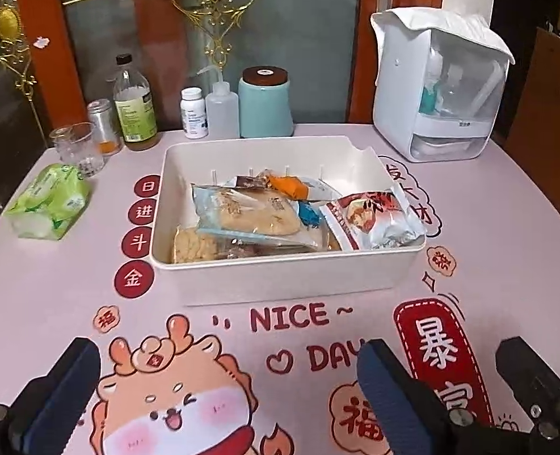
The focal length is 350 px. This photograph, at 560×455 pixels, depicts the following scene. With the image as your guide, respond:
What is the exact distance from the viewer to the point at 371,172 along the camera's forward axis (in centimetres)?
52.3

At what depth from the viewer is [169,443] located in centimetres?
28.1

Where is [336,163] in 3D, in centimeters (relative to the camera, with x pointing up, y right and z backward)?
(10.6, 9.6, -57.2)

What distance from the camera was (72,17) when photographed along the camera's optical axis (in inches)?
20.24

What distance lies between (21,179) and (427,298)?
988mm

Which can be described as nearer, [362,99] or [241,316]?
[241,316]

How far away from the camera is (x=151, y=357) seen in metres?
0.348

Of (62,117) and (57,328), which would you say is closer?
(57,328)

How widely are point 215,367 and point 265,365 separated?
5.4 centimetres

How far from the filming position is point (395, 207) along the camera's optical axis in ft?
1.317

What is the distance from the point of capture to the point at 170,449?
10.90 inches

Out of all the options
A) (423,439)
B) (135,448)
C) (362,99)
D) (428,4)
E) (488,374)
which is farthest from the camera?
(362,99)

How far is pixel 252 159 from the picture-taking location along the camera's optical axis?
0.541 metres

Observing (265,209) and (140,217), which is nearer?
(265,209)

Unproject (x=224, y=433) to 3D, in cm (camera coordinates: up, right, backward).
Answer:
(-20.0, -4.8, -29.6)

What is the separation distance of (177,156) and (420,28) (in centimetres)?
45.5

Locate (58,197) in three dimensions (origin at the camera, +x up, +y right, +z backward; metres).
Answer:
(0.054, -0.358, -0.487)

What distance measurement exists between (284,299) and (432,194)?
0.359m

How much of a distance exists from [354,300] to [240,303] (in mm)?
142

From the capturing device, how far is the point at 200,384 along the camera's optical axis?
331 mm

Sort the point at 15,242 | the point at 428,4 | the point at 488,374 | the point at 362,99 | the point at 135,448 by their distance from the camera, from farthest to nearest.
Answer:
the point at 362,99 → the point at 428,4 → the point at 15,242 → the point at 488,374 → the point at 135,448

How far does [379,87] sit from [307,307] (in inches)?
19.23

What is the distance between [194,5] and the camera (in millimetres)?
564
